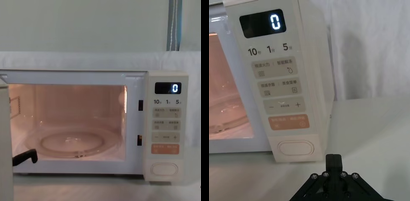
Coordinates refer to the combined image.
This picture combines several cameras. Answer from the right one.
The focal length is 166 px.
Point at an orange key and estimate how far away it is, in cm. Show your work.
Pixel: (288, 122)
Edges: (269, 124), (308, 121)
Apparent size = √((308 − 269)² + (124 − 121)²) = 39 px
True size ≈ 5.7 cm
Distance from the camera = focal length × true size / apparent size = 166 × 5.7 / 39 = 24.3 cm
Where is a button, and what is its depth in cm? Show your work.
Pixel: (295, 148)
Edges: (278, 148), (313, 148)
Apparent size = 313 − 278 = 35 px
True size ≈ 5.6 cm
Distance from the camera = focal length × true size / apparent size = 166 × 5.6 / 35 = 26.6 cm
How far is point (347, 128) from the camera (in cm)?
35.6
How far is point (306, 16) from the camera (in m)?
0.22
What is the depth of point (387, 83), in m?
0.54
